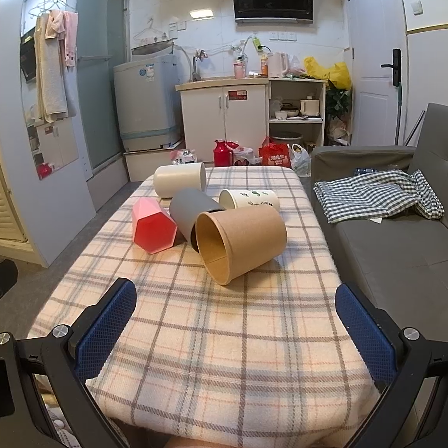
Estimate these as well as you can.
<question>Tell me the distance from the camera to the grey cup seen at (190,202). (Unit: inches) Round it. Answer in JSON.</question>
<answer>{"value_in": 13}</answer>
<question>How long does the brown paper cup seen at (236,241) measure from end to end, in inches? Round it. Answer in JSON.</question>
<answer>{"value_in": 5}</answer>
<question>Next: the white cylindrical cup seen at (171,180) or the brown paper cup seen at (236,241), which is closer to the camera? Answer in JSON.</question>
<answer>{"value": "brown paper cup"}</answer>
